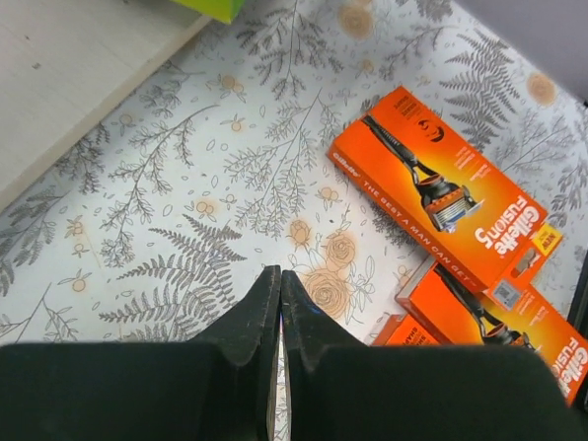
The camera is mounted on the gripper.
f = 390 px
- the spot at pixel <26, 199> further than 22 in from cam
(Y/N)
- N
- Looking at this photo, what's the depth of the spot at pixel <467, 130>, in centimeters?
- 41.1 cm
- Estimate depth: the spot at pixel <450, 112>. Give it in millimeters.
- 410 mm
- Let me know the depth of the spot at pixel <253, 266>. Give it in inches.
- 12.3 in
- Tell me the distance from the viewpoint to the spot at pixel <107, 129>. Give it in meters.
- 0.303 m
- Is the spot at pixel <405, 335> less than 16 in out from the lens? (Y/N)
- Y
